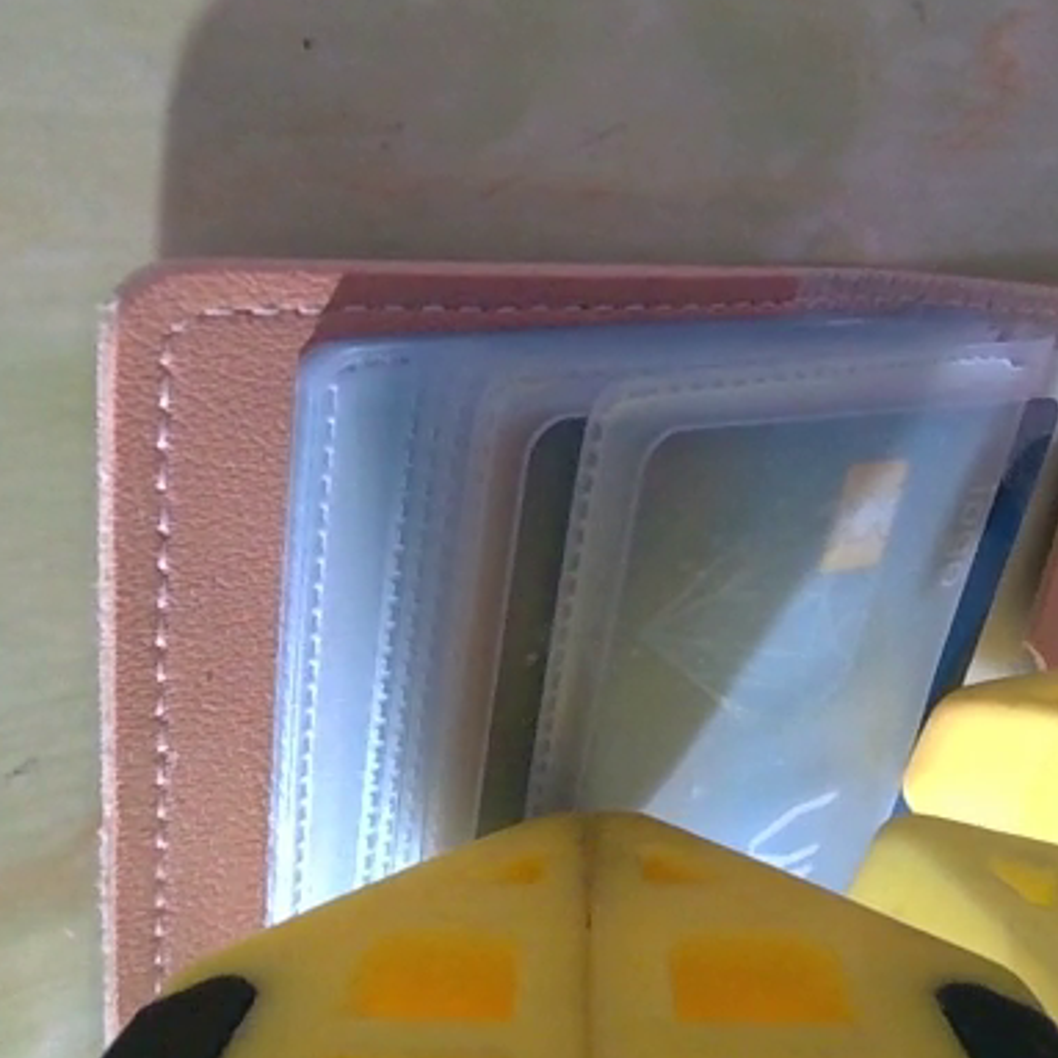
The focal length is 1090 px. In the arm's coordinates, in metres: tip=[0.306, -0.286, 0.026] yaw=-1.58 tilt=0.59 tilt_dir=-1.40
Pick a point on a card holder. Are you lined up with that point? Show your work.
Card holder: at (205, 631)
Going straight down, the gripper lands at: (576, 787)
Error right in the picture ≈ -0.028 m
Error up in the picture ≈ 0.023 m
Picture right, in the arm's axes = (cos(yaw), sin(yaw)) = (cos(-1.58), sin(-1.58)) = (-0.009, -1.000)
Picture up, in the arm's axes = (-sin(yaw), cos(yaw)) = (1.000, -0.009)
Move = error right × picture right + error up × picture up = -0.028 × (-0.009, -1.000) + 0.023 × (1.000, -0.009) = (0.023, 0.028) m
Target = tip + move = (0.306, -0.286) + (0.023, 0.028) = (0.329, -0.258) m
Distance to move = √(0.023² + 0.028²) = 0.036 m
Lined up (within 0.02 m)? 0.036 ≥ 0.02, so no
